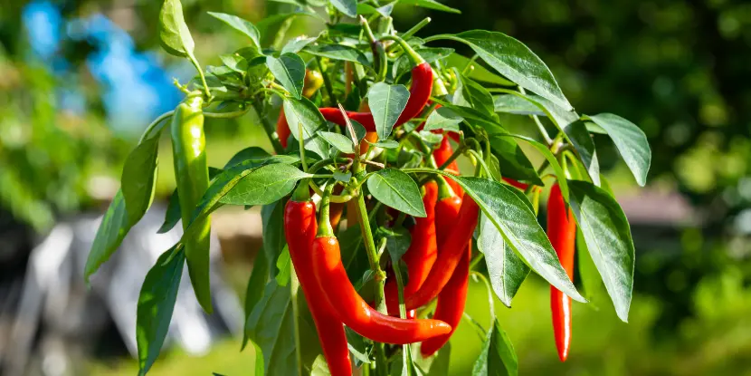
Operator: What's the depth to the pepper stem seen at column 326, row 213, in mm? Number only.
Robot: 591
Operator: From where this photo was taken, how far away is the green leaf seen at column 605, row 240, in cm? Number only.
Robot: 66.3
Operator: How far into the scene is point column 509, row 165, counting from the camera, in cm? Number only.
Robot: 66.0
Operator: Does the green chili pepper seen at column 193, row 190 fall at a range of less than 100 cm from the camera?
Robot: Yes
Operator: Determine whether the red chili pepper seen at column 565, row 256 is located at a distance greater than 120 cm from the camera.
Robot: No
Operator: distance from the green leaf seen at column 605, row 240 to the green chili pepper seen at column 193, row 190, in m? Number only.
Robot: 0.221
